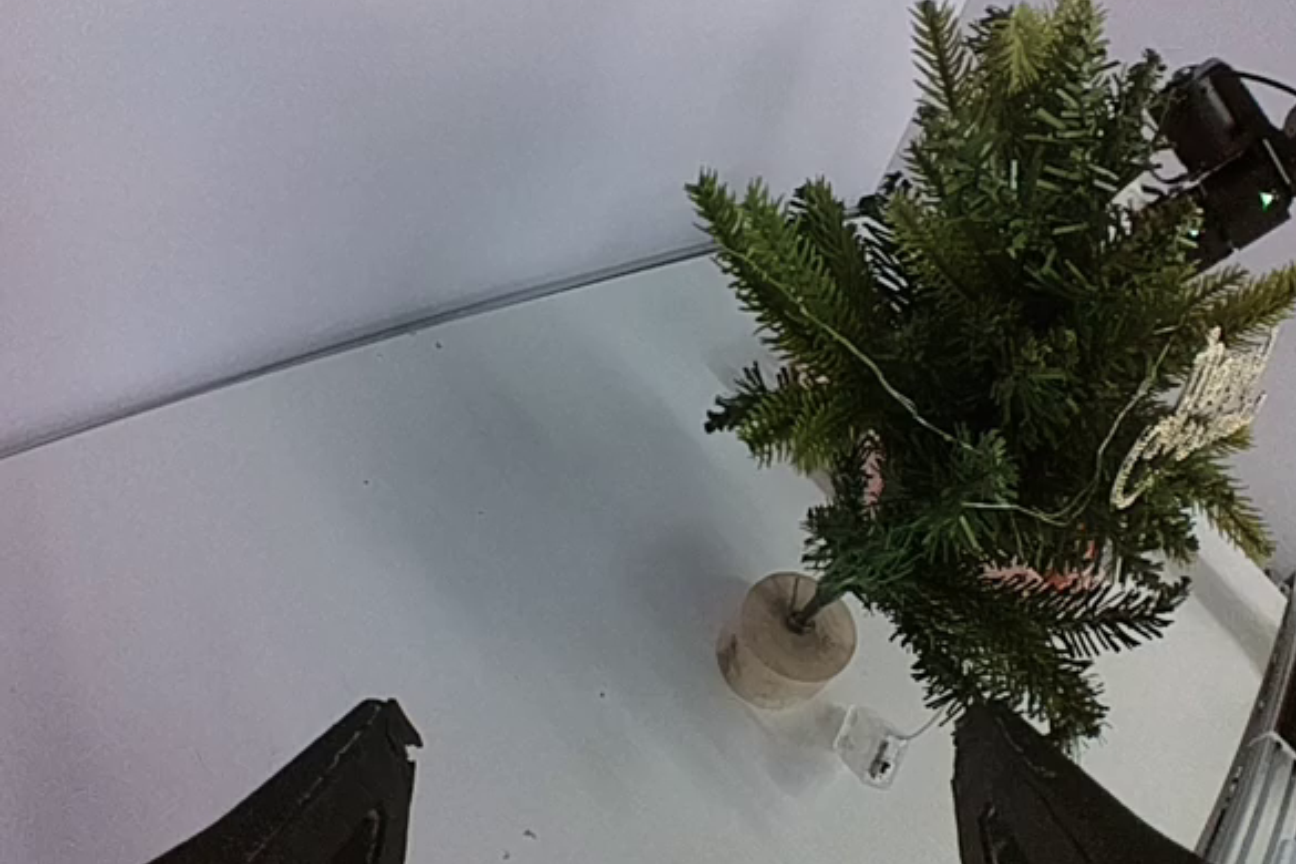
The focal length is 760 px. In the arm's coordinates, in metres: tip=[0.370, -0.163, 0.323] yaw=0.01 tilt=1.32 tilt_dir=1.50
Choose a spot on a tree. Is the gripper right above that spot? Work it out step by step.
Tree: pixel (982, 333)
Going straight down, the gripper lands: below the image
Gap right in the image ≈ 0.087 m
Gap up in the image ≈ 0.123 m
Image right, in the arm's axes = (cos(yaw), sin(yaw)) = (cos(0.01), sin(0.01)) = (1.000, 0.010)
Image up, in the arm's axes = (-sin(yaw), cos(yaw)) = (-0.010, 1.000)
Move = gap right · image right + gap up · image up = 0.087 · (1.000, 0.010) + 0.123 · (-0.010, 1.000) = (0.086, 0.124) m
New position = tip + move = (0.370, -0.163) + (0.086, 0.124) = (0.456, -0.039) m
Distance to move = √(0.086² + 0.124²) = 0.151 m
Lined up (within 0.02 m)? 0.151 ≥ 0.02, so no
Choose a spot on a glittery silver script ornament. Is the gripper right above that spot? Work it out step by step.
Glittery silver script ornament: pixel (1219, 404)
Going straight down, the gripper lands: below the image
Gap right in the image ≈ 0.196 m
Gap up in the image ≈ 0.122 m
Image right, in the arm's axes = (cos(yaw), sin(yaw)) = (cos(0.01), sin(0.01)) = (1.000, 0.010)
Image up, in the arm's axes = (-sin(yaw), cos(yaw)) = (-0.010, 1.000)
Move = gap right · image right + gap up · image up = 0.196 · (1.000, 0.010) + 0.122 · (-0.010, 1.000) = (0.195, 0.124) m
New position = tip + move = (0.370, -0.163) + (0.195, 0.124) = (0.565, -0.039) m
Distance to move = √(0.195² + 0.124²) = 0.231 m
Lined up (within 0.02 m)? 0.231 ≥ 0.02, so no
